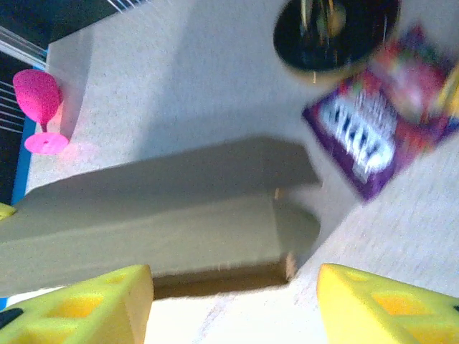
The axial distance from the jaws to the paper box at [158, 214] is 105 millimeters.
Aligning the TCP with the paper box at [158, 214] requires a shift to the left.
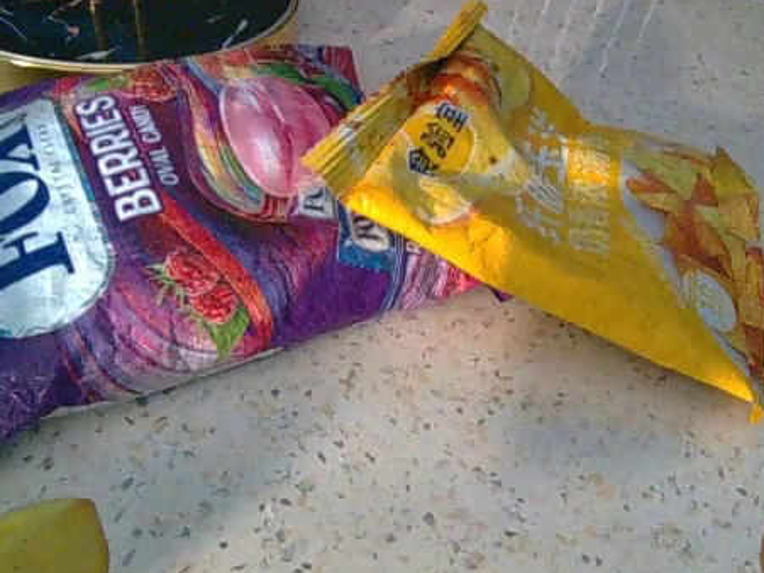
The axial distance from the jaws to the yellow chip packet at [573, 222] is 116 millimeters.
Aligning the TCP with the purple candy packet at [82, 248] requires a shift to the left.
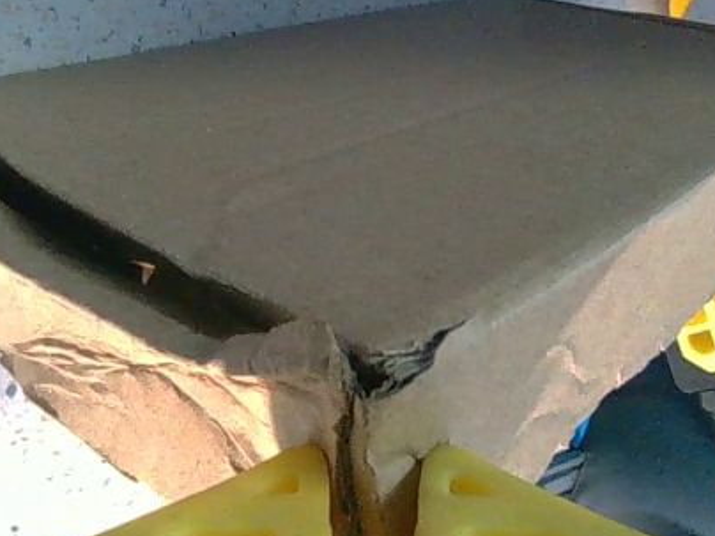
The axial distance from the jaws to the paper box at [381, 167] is 51 millimeters.
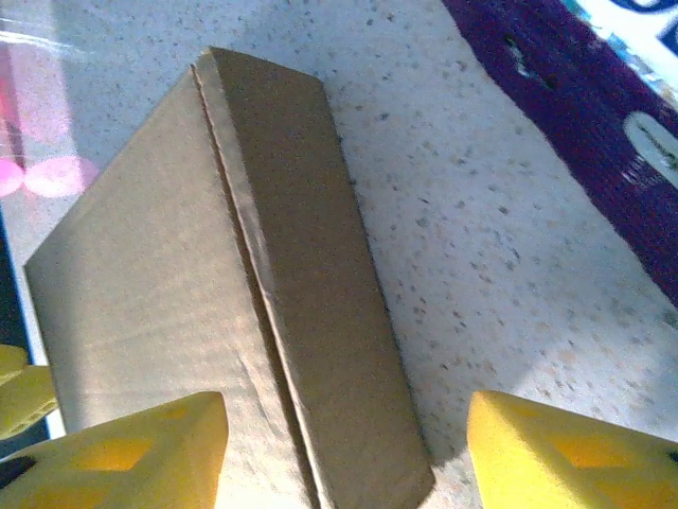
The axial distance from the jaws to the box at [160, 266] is 72 millimeters.
